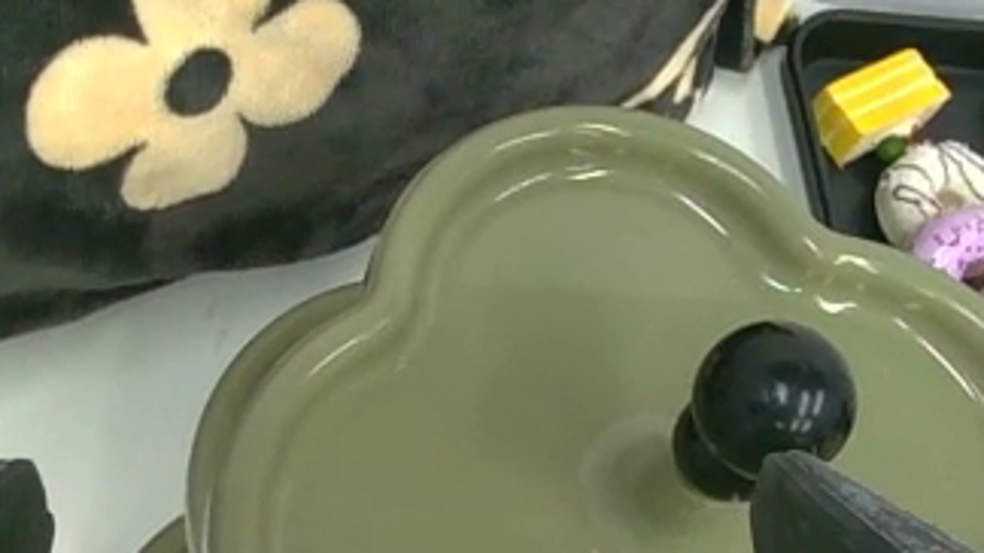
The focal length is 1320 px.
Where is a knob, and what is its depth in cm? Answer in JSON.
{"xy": [775, 393], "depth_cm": 23.2}
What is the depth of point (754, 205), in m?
0.33
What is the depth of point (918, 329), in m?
0.33
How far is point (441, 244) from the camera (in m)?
0.32
